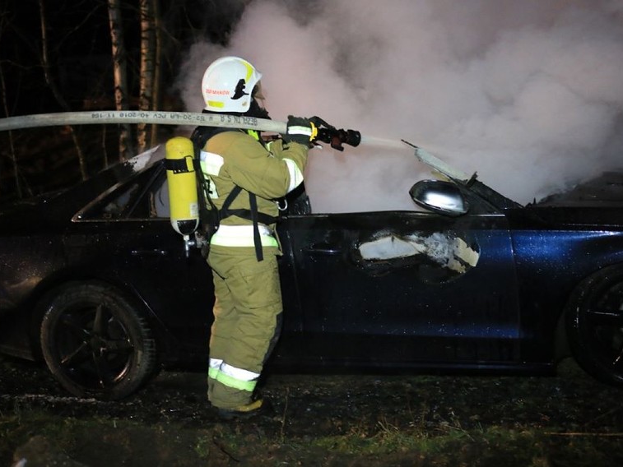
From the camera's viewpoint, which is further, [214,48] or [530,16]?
[214,48]

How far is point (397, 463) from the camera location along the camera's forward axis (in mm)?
3118

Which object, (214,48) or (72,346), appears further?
(214,48)

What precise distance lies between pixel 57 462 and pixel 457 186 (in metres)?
2.31

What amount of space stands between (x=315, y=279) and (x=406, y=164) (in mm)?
1171

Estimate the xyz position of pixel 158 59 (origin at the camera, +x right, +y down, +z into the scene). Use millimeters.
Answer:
(-1868, -2125, 8413)

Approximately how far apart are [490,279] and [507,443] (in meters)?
0.79

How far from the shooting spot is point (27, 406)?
13.0 feet

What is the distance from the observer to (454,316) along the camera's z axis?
3.52m

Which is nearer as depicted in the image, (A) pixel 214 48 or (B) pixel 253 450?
(B) pixel 253 450

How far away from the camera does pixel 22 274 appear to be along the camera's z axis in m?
4.01

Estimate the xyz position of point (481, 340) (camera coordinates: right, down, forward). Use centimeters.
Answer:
(87, 55, 352)

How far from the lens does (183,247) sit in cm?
378

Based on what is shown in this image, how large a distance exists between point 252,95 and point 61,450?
194cm

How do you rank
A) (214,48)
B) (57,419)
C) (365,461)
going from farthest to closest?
(214,48), (57,419), (365,461)

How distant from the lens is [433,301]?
11.6ft

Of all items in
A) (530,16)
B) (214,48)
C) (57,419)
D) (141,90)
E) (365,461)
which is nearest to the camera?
(365,461)

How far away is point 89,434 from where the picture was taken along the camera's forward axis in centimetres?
358

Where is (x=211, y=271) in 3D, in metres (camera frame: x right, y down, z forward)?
(-0.55, 0.21, 3.77)

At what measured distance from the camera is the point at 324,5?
5452 mm

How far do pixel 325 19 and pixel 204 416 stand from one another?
10.5 feet

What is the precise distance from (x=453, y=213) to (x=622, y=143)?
2292 millimetres

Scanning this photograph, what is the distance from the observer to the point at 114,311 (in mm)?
3894
